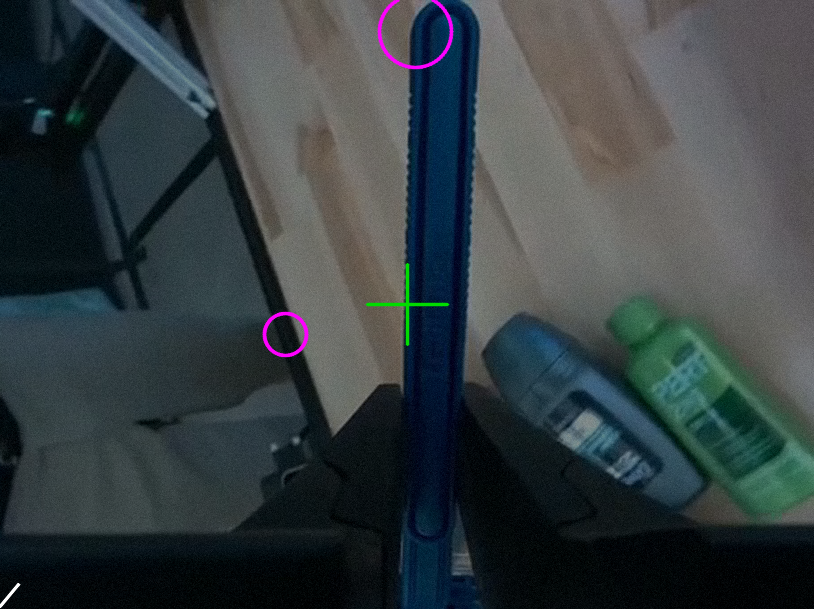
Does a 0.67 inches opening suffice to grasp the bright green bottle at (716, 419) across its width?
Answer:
no
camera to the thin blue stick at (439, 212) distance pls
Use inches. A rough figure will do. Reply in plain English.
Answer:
Approximately 3 inches.
